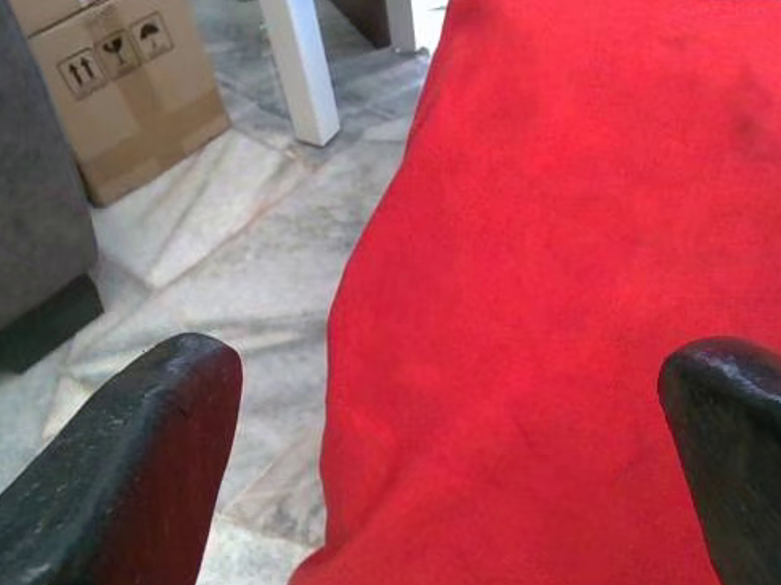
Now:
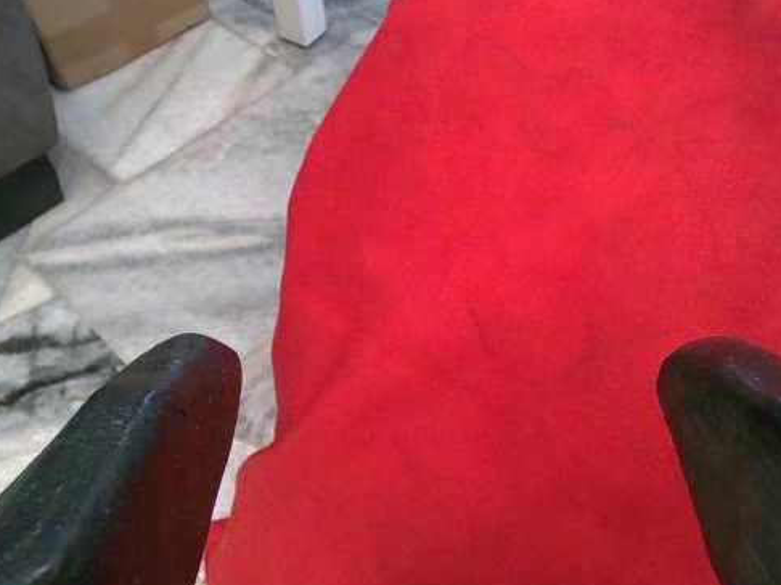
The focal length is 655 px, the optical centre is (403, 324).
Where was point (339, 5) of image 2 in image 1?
[351, 104]
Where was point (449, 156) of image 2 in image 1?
[480, 275]
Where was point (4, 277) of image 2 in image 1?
[50, 391]
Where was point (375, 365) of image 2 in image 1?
[424, 474]
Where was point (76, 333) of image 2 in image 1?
hidden
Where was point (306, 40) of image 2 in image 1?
[322, 141]
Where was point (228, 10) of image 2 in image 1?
[247, 118]
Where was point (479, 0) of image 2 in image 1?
[497, 133]
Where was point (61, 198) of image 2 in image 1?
[101, 310]
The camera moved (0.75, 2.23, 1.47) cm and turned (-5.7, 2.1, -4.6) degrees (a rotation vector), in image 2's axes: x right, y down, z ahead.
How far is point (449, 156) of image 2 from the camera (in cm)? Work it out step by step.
Match in image 1: (480, 275)
Lens distortion: small
Corrected for the turn = (480, 275) rotated by (5.7, -2.1, 4.6) degrees = (463, 215)
Disparity in y = 215 - 156 = 59 px
Pixels from centre = 215 - 324 = -109 px
Depth = (focal length * move down - pixels from centre * move ahead) / disparity = (655 * 2.23 - (-109) * 1.47) / 59 = (1460.65 - (-160.23)) / 59 = 1620.88 / 59 = 27.5 cm
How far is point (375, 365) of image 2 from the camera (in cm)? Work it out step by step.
Match in image 1: (424, 474)
Lens distortion: small
Corrected for the turn = (424, 474) rotated by (5.7, -2.1, 4.6) degrees = (391, 407)
Disparity in y = 407 - 365 = 42 px
Pixels from centre = 407 - 324 = 83 px
Depth = (focal length * move down - pixels from centre * move ahead) / disparity = (655 * 2.23 - 83 * 1.47) / 42 = (1460.65 - 122.01) / 42 = 1338.64 / 42 = 31.9 cm
